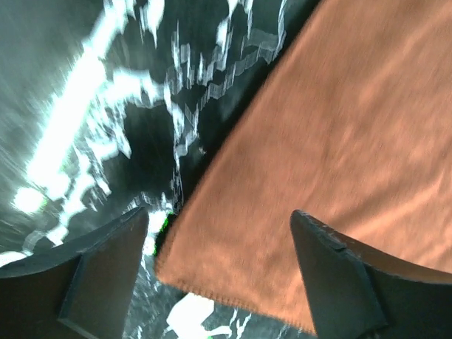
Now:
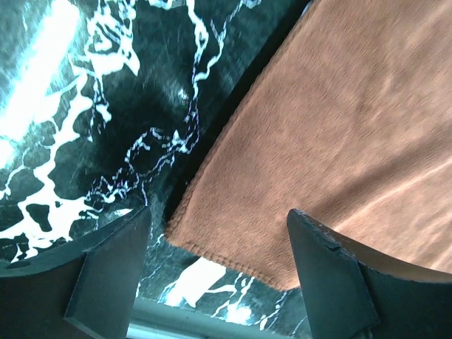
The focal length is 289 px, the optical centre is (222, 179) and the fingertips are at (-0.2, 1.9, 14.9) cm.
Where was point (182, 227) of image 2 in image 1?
[169, 265]
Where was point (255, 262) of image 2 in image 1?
[241, 296]
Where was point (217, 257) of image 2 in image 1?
[205, 291]
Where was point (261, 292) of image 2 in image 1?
[257, 334]
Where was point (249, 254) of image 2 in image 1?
[234, 288]
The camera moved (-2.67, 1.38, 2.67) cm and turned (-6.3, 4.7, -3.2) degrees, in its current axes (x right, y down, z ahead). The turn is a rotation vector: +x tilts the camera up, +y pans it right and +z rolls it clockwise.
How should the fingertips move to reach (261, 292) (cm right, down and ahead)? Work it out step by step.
Same point in image 1: (257, 334)
Lens distortion: small
Corrected for the turn = (257, 334) rotated by (6.3, -4.7, 3.2) degrees = (225, 295)
Parallax in x = 225 − 261 = -36 px
Pixels from centre = 225 − 222 = 3 px
Depth = (focal length × move right − pixels from centre × move ahead) / parallax = (289 × (-2.67) − 3 × 2.67) / (-36) = (-771.63 − 8.01) / (-36) = -779.64 / (-36) = 21.7 cm
Right of the camera = (x − centre x) × depth / focal length = (261 − 222) × 21.7 / 289 = 2.9 cm
Down from the camera = (y − centre y) × depth / focal length = (292 − 179) × 21.7 / 289 = 8.5 cm
Offset = (right, down, depth) − fingertips = (2.9, 8.5, 21.7) − (-0.2, 1.9, 14.9) = (3.1, 6.6, 6.8) cm
Between the fingers? no
